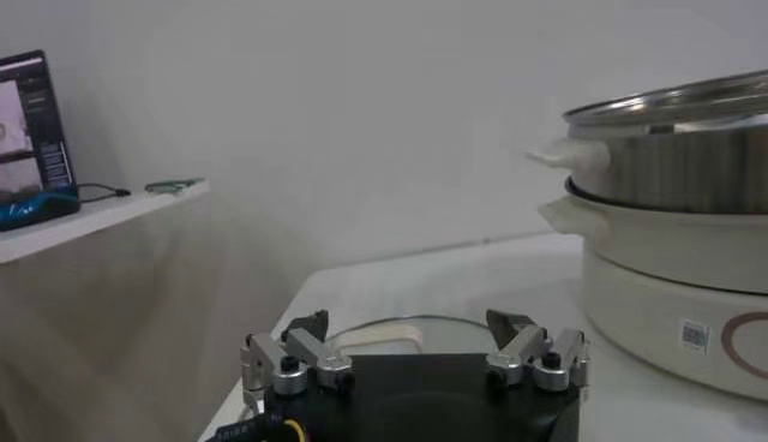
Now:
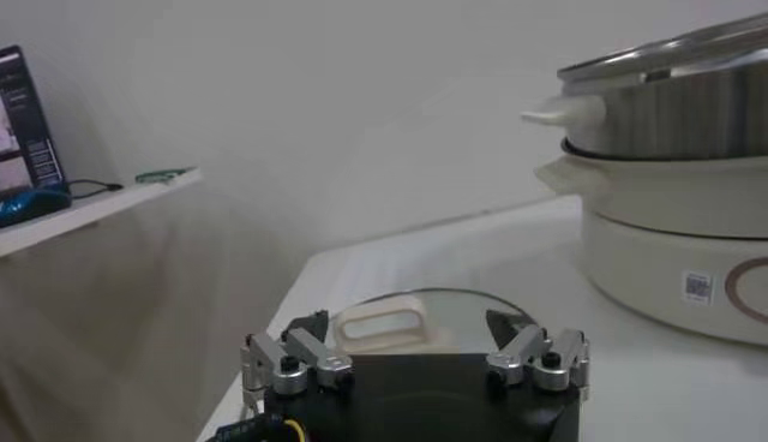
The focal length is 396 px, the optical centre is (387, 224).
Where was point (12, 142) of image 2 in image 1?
[27, 142]
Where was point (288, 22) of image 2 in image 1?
[305, 44]
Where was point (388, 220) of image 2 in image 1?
[390, 242]
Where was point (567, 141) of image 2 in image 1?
[570, 181]
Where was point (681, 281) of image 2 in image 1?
[677, 328]
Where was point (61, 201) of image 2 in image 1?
[71, 206]
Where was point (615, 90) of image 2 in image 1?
[619, 139]
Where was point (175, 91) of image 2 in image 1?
[190, 103]
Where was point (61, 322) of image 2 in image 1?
[57, 322]
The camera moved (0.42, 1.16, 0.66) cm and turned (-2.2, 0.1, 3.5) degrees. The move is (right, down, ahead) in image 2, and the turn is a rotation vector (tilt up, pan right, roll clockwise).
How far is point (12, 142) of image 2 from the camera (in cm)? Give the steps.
Same point in image 1: (27, 142)
Lens distortion: small
Without the rotation = (27, 142) rotated by (2.2, -0.1, -3.5) degrees = (18, 148)
Parallax in x = 18 − 12 = 6 px, too small to triangulate
Depth ≈ 64.4 cm
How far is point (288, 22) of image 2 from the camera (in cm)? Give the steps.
Same point in image 1: (305, 44)
Lens distortion: small
Without the rotation = (305, 44) rotated by (2.2, -0.1, -3.5) degrees = (291, 31)
Parallax in y = 31 − 22 = 9 px, too small to triangulate
Depth ≈ 63.5 cm
